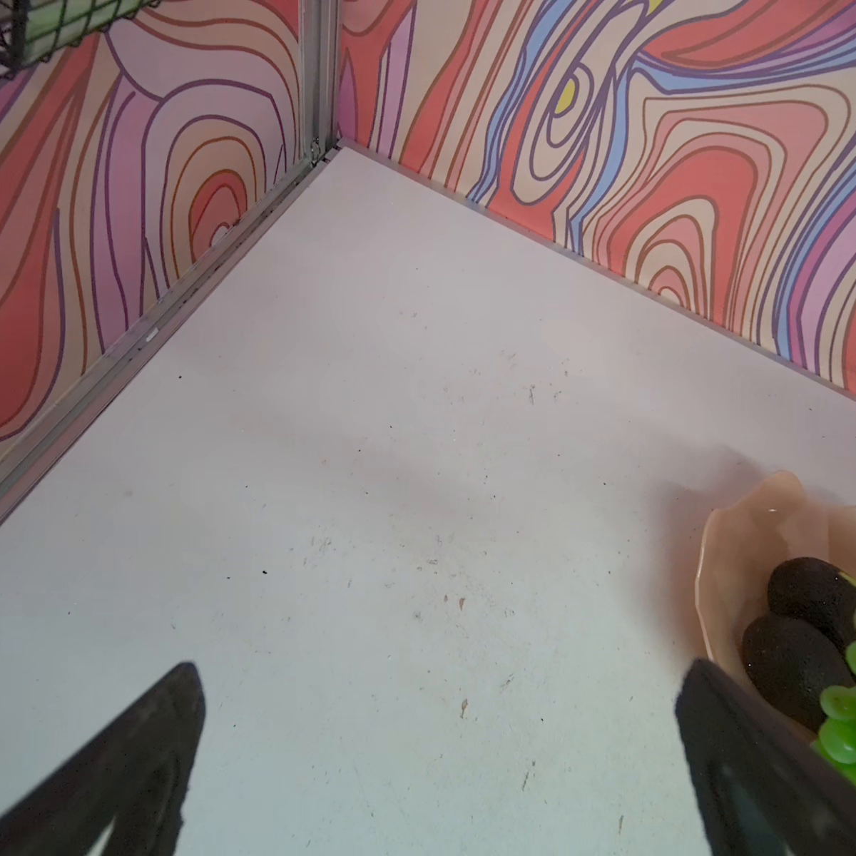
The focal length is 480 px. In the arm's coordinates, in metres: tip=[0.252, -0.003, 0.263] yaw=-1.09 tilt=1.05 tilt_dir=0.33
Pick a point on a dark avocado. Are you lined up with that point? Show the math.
Dark avocado: pixel (811, 595)
Where the gripper would land, going straight down: (328, 732)
Offset right in the image: about 0.358 m
Offset up in the image: about 0.081 m
Image right, in the arm's axes = (cos(yaw), sin(yaw)) = (cos(-1.09), sin(-1.09)) = (0.462, -0.887)
Image up, in the arm's axes = (-sin(yaw), cos(yaw)) = (0.887, 0.462)
Move = offset right * image right + offset up * image up = 0.358 * (0.462, -0.887) + 0.081 * (0.887, 0.462) = (0.237, -0.280) m
New position = tip + move = (0.252, -0.003) + (0.237, -0.280) = (0.489, -0.283) m
Length of the move = sqrt(0.237^2 + (-0.280)^2) = 0.367 m
Lined up (within 0.02 m)? 0.367 >= 0.02, so no
